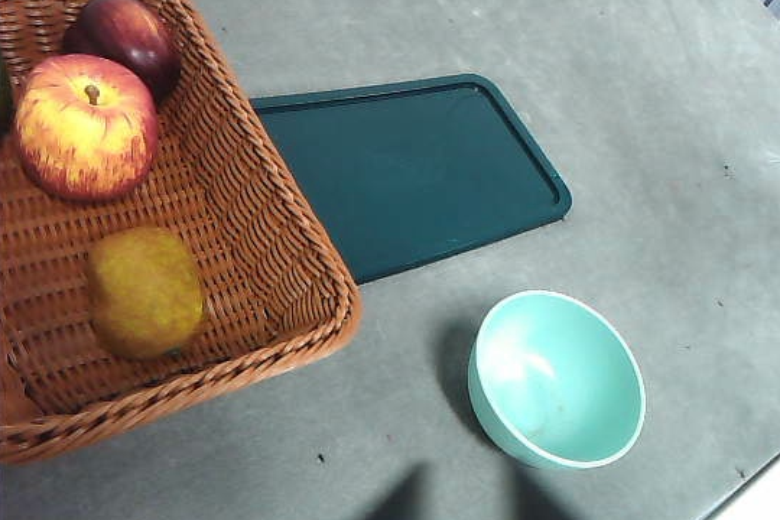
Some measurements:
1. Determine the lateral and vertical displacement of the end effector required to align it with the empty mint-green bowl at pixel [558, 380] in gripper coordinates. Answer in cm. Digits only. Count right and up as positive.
[6.2, -13.3]
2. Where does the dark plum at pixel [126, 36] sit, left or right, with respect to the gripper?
left
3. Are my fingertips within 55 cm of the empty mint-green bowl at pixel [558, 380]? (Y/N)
Y.
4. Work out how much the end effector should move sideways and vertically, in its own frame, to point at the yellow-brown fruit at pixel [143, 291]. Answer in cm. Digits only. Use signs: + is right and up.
[-16.1, -2.9]
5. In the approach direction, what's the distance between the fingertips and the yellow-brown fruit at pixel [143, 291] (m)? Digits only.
0.203
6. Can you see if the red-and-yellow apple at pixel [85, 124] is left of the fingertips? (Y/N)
Y.
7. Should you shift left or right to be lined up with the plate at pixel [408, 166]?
left
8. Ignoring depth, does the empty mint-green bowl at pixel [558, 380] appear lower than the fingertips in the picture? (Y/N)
N.
